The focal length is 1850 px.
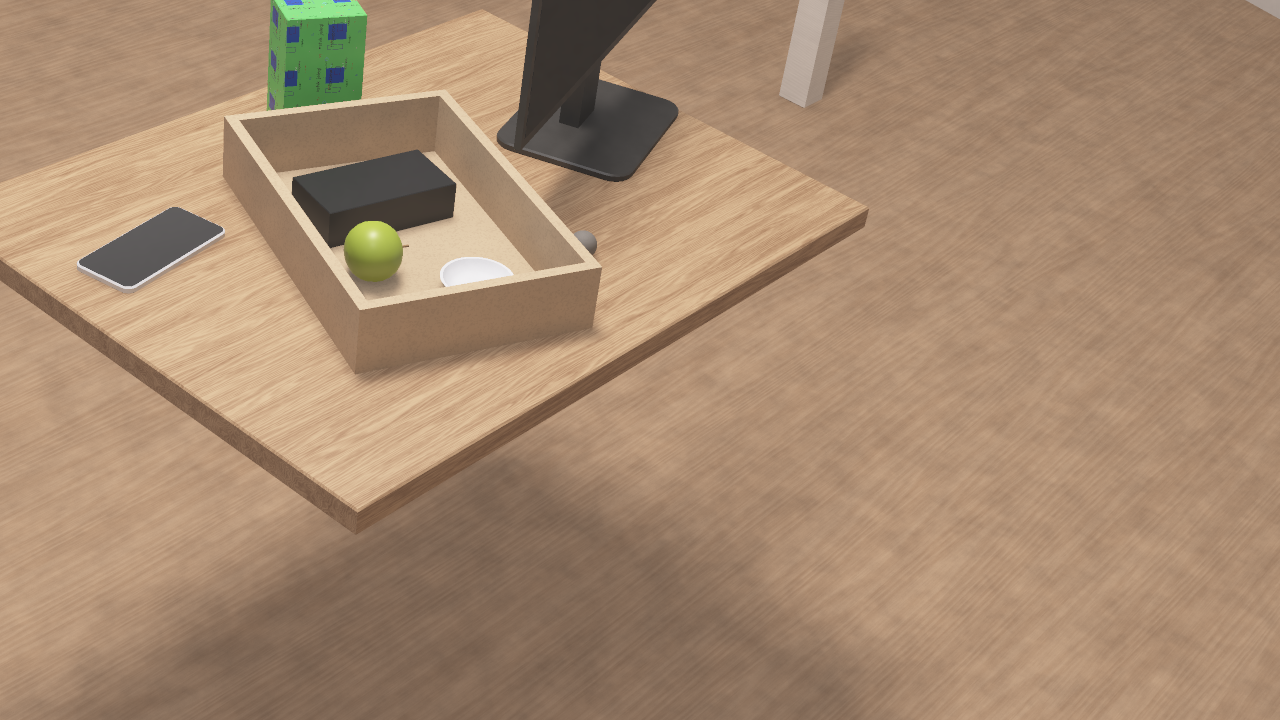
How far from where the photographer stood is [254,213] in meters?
1.952

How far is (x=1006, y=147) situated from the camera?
4.113 metres

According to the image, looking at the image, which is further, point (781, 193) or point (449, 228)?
point (781, 193)

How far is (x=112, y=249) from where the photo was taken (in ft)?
6.124

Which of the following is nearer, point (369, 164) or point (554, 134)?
point (369, 164)

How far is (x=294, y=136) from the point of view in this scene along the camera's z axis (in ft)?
6.651

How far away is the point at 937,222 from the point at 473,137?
76.01 inches

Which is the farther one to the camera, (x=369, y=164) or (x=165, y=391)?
(x=369, y=164)

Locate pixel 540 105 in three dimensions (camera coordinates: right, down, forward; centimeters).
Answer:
(-10.7, -27.5, 199.8)

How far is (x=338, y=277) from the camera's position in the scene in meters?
1.768

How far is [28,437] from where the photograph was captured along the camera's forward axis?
2.832 m

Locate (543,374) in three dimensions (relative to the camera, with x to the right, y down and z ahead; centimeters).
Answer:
(-9.5, 1.4, 181.8)

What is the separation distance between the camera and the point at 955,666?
2.727 metres

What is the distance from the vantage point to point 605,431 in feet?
10.039

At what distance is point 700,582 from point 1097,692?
60.7 cm

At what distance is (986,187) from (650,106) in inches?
71.37

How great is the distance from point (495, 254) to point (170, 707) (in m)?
0.870
